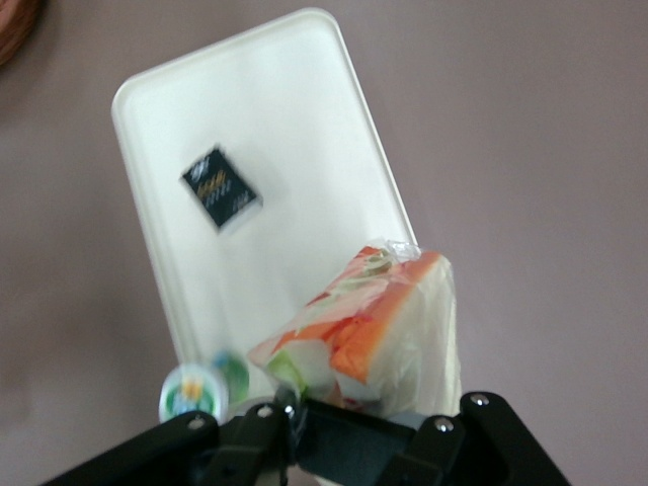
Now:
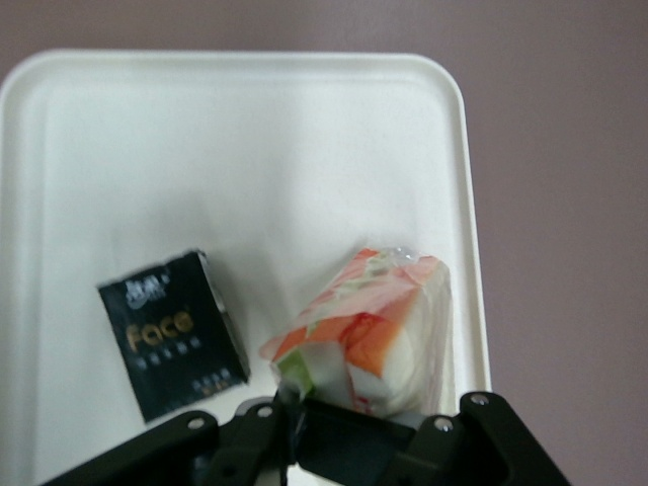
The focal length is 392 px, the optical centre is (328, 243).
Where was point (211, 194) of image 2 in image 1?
[219, 123]
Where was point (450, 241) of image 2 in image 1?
[353, 105]
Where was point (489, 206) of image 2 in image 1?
[373, 78]
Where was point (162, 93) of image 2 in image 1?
[181, 81]
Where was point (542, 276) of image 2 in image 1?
[415, 107]
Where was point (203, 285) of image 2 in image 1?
[223, 159]
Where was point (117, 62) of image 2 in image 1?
[156, 73]
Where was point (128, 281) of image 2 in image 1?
[190, 169]
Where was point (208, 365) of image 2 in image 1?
[236, 194]
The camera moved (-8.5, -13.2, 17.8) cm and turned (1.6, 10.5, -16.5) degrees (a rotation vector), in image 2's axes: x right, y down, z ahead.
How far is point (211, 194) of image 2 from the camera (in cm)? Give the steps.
Same point in image 1: (219, 123)
Lens distortion: small
Corrected for the turn = (219, 123) rotated by (-1.6, -10.5, 16.5) degrees = (180, 90)
Shift in y = 90 − 194 = -104 px
Pixels from centre = 90 − 243 = -153 px
Depth = (focal length × move down − pixels from centre × move ahead) / shift = (392 × (-13.2) − (-153) × 17.8) / (-104) = (-5174.4 − (-2723.4)) / (-104) = -2451 / (-104) = 23.6 cm
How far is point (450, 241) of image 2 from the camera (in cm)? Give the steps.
Same point in image 1: (353, 105)
Lens distortion: small
Corrected for the turn = (353, 105) rotated by (-1.6, -10.5, 16.5) degrees = (318, 120)
Shift in x = 318 − 450 = -132 px
Pixels from centre = 318 − 328 = -10 px
Depth = (focal length × move right − pixels from centre × move ahead) / shift = (392 × (-8.5) − (-10) × 17.8) / (-132) = (-3332 − (-178)) / (-132) = -3154 / (-132) = 23.9 cm
